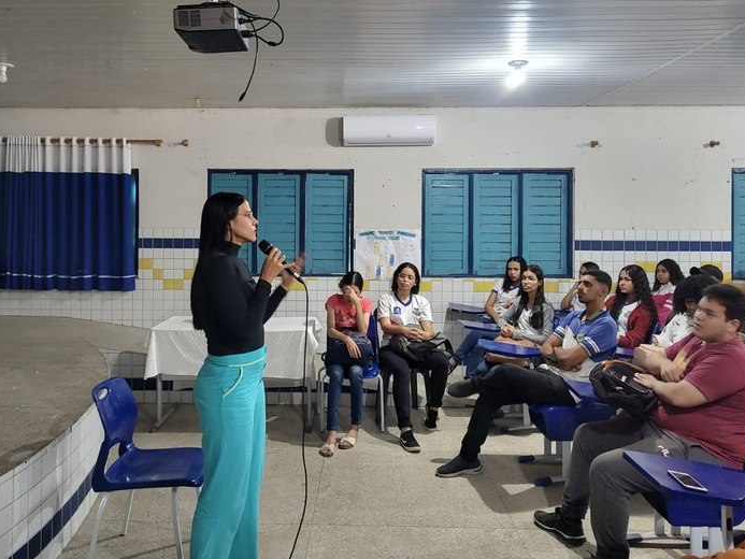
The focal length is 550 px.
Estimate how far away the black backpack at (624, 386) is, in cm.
232.6
